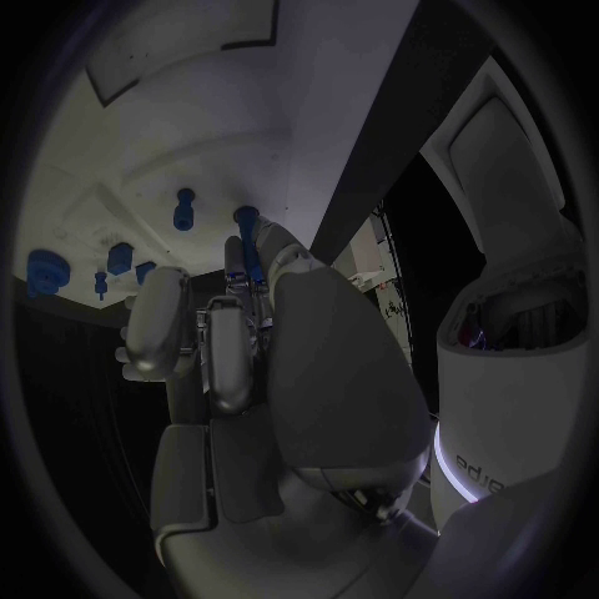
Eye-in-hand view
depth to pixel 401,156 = 12 cm.
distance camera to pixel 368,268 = 148 cm.
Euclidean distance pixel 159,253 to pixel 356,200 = 22 cm.
